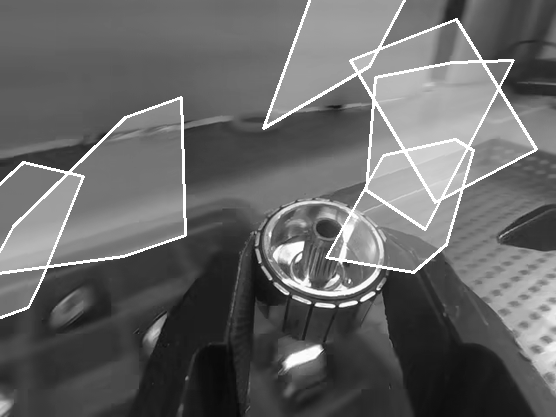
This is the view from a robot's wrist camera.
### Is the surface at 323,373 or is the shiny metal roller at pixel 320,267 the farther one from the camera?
the surface at 323,373

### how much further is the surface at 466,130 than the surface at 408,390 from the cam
553 mm

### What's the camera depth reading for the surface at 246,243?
91 mm

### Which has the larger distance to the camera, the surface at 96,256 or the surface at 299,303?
the surface at 96,256

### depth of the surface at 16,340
202 mm

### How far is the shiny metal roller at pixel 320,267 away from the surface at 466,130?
654 mm

